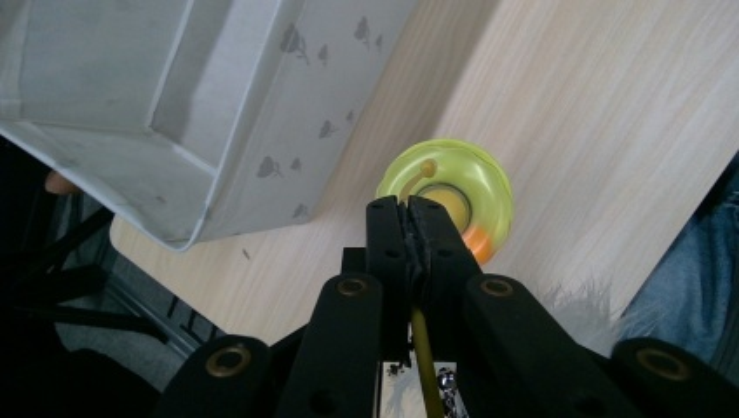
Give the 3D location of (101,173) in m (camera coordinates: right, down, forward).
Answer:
(-0.230, -0.031, 0.323)

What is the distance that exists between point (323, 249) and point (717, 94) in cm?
39.7

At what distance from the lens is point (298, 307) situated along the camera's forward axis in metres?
0.460

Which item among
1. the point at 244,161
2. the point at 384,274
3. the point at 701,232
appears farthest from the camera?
the point at 701,232

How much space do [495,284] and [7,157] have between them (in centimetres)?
172.2

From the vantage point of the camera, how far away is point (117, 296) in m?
1.390

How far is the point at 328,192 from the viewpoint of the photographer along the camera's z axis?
43.6 cm

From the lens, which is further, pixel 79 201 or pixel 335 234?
pixel 79 201

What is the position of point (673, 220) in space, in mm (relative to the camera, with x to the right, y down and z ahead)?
(270, 10, 333)

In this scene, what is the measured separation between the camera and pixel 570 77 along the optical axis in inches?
13.79

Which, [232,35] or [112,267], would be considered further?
[112,267]

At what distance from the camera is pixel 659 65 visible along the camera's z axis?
32.8cm

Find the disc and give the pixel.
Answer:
(447,197)

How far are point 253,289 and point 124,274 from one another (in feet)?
3.875

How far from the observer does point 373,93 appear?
0.411 metres

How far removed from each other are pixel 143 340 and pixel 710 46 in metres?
1.644

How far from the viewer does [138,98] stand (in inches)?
18.80

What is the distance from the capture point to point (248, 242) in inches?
18.73
